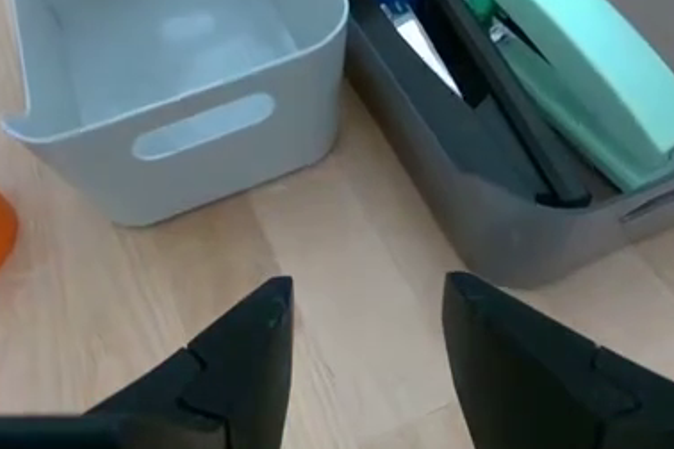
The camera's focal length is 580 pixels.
> To get to the mint-green stapler @ (x=591, y=57), must the empty pale grey bin @ (x=166, y=52) move right or left in the picture?
right
> I need the gripper to get closer to the empty pale grey bin @ (x=166, y=52). In the image, should it go down or up?
up
